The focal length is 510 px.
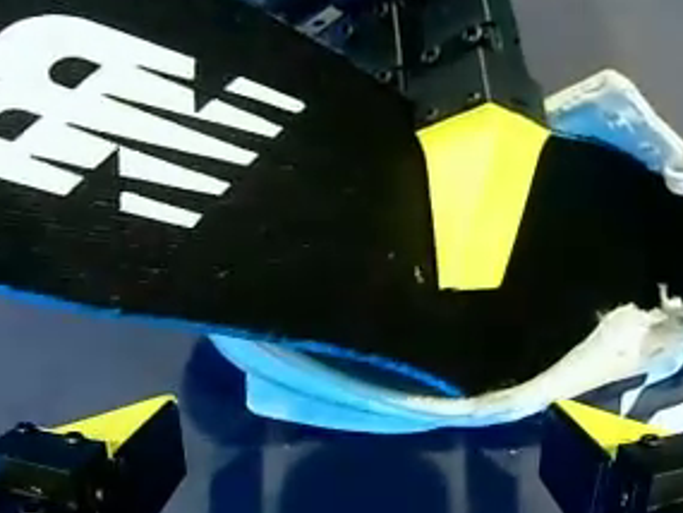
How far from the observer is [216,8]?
76 mm

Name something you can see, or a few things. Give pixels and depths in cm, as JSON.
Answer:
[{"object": "insole", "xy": [166, 147], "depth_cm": 6.9}]

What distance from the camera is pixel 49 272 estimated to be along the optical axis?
0.057 meters

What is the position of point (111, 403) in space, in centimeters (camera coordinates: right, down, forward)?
(-10.7, 6.9, 21.0)

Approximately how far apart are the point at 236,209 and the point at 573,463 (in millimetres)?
92

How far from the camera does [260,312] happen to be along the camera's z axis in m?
0.075

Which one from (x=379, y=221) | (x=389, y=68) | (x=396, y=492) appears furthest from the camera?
(x=396, y=492)

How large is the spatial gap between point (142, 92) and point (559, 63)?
266 millimetres

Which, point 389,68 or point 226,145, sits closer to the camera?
point 226,145

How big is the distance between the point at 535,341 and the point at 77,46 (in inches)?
4.64

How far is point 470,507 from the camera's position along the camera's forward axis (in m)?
0.186

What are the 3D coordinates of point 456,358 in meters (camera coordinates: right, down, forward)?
(0.024, 0.022, 0.104)

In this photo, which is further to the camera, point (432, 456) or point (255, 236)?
point (432, 456)

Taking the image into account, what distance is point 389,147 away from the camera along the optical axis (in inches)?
3.84

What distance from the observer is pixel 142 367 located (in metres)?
0.216

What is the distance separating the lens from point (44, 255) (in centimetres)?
5.7

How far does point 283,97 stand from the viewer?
3.24 inches
